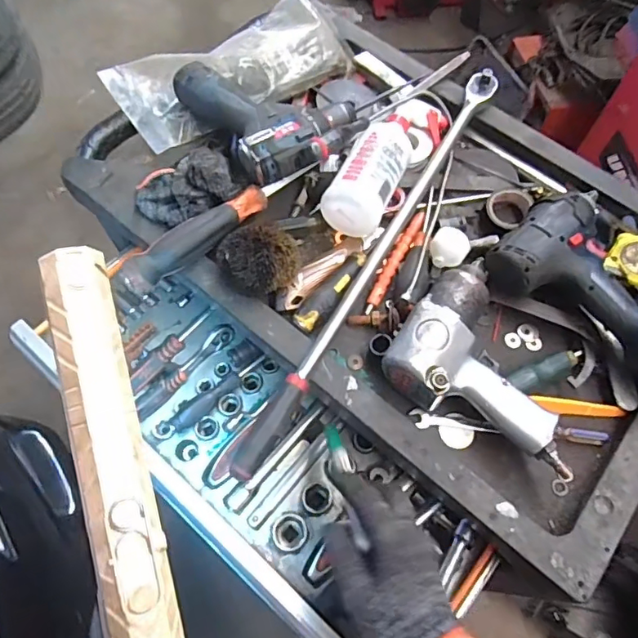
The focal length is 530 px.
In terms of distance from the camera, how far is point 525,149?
2.270 ft

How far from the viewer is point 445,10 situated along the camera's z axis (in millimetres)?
2042

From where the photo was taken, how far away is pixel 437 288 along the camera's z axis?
0.556 m

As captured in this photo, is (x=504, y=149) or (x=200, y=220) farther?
(x=504, y=149)

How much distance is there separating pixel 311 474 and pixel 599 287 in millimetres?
373

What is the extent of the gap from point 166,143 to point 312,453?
16.49 inches

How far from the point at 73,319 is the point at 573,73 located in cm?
154.1

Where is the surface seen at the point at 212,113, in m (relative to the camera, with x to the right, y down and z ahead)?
(-0.127, -0.248, 0.633)

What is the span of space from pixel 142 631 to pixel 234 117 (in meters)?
0.515

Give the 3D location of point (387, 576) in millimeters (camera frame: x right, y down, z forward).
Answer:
(56, 206, 426)

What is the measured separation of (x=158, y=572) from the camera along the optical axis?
346 mm

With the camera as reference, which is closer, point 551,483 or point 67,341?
point 67,341

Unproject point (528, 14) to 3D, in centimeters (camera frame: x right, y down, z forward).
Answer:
(75.5, -109.7, 181.9)

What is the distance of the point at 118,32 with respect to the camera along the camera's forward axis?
82.44 inches

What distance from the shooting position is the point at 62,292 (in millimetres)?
355

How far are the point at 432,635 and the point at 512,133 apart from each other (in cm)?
60.5

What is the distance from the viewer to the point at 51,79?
2003 mm

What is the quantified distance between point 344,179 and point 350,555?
1.250 ft

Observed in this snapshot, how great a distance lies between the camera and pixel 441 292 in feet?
1.809

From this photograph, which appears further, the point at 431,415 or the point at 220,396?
the point at 220,396

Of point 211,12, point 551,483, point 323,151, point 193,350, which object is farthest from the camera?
point 211,12

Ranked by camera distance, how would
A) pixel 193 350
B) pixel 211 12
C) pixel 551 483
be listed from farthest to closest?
1. pixel 211 12
2. pixel 193 350
3. pixel 551 483

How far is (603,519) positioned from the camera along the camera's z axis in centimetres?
48.6
